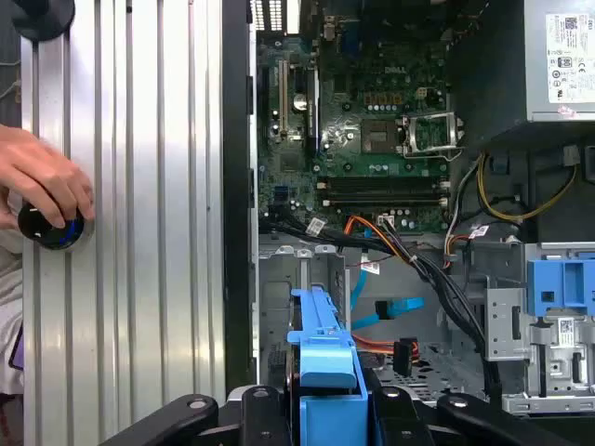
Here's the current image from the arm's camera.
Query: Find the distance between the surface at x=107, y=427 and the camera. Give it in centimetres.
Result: 45.6 centimetres
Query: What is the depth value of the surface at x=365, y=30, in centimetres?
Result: 41.2 centimetres
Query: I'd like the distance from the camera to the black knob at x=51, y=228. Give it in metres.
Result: 0.413 metres
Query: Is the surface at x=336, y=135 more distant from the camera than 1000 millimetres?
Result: no
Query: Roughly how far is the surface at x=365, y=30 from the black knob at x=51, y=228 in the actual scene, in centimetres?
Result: 41.9 centimetres
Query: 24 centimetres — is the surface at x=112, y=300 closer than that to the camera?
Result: no
